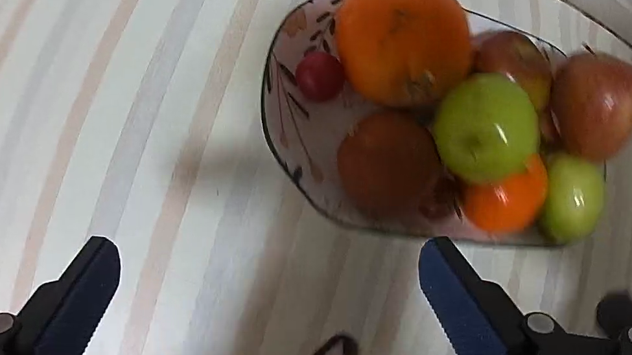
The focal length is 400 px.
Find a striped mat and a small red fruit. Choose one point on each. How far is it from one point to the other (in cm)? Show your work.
Striped mat: at (58, 51), depth ≈ 23.9 cm
Small red fruit: at (320, 75), depth ≈ 21.8 cm
Offset across the image ≈ 17.2 cm
Depth offset = 23.9 − 21.8 = 2.1 cm
Total distance = √(offset across the image² + depth offset²) = √(17.2² + 2.1²) = 17.3 cm
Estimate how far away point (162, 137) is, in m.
0.232
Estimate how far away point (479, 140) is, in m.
0.155
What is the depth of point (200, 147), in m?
0.233
